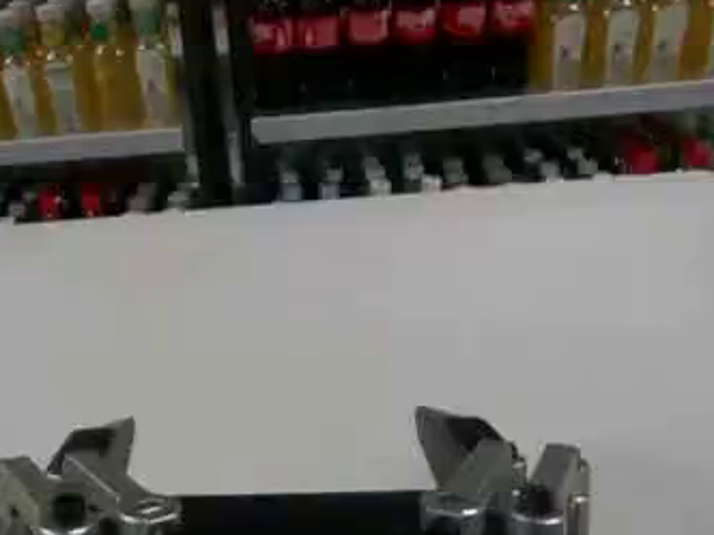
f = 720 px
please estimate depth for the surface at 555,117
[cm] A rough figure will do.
113 cm
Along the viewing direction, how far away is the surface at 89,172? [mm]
1262 mm
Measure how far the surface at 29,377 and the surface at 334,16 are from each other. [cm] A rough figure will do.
81 cm
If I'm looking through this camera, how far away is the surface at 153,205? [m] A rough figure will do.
1.22 m
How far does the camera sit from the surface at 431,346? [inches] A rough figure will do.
17 in
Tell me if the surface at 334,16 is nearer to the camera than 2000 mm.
Yes
